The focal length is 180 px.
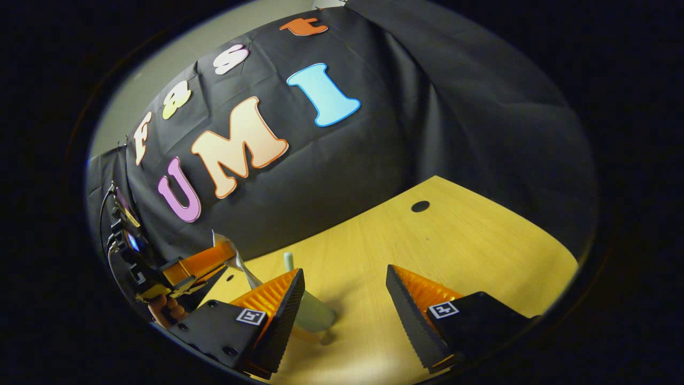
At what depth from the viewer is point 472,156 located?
1.699 feet

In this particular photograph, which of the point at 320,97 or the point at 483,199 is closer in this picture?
the point at 483,199

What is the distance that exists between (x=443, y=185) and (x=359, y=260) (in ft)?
1.20

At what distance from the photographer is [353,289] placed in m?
0.28

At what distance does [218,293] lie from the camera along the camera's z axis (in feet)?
1.58

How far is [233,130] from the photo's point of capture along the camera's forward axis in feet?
1.76

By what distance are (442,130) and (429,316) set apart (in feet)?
2.15

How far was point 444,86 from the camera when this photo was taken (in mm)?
420

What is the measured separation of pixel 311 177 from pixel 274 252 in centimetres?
40.2

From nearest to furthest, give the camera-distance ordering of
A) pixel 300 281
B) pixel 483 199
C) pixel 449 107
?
pixel 300 281, pixel 483 199, pixel 449 107

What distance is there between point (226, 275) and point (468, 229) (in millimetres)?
1004

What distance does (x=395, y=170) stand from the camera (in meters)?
0.58

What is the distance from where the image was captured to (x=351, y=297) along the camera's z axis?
0.875ft

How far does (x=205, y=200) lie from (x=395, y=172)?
0.82m

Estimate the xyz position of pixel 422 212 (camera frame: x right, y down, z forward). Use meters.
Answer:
(0.209, 0.045, 0.407)

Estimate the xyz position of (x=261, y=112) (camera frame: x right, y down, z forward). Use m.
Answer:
(-0.310, -0.367, 0.528)

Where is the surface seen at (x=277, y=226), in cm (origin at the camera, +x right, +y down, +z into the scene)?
(-25.5, 13.4, 63.8)

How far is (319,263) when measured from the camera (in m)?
0.43

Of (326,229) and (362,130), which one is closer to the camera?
(362,130)

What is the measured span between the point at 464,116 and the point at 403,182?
389 millimetres

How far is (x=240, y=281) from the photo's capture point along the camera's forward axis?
0.52m

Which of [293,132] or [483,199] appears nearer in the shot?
[483,199]

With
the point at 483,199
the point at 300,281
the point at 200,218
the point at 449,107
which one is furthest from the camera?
the point at 200,218
